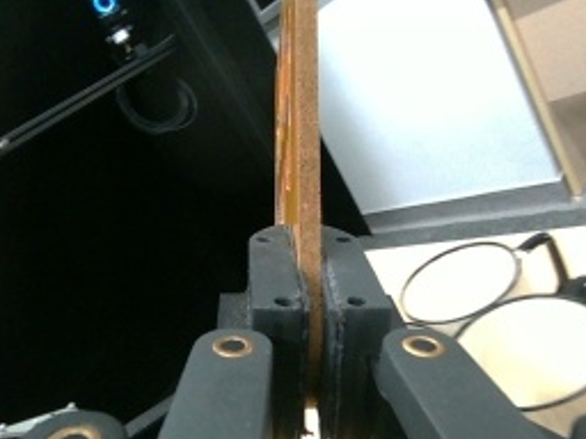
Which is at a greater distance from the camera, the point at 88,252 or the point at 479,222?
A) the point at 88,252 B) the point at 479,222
B
